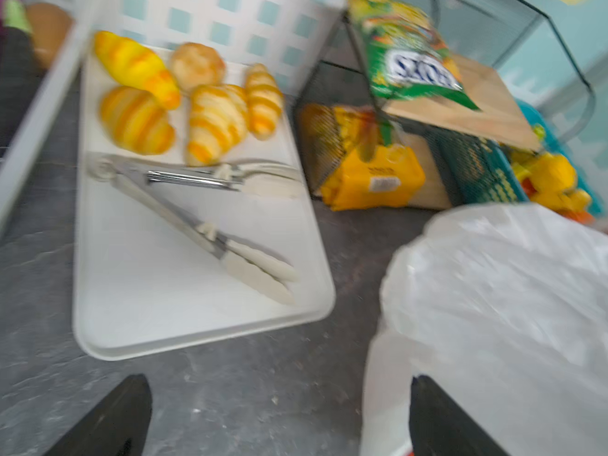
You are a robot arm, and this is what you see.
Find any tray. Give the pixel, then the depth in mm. (164,315), 292 millimeters
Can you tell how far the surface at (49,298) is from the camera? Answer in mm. 256 millimeters.
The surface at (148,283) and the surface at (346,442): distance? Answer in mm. Roughly 253 millimeters.
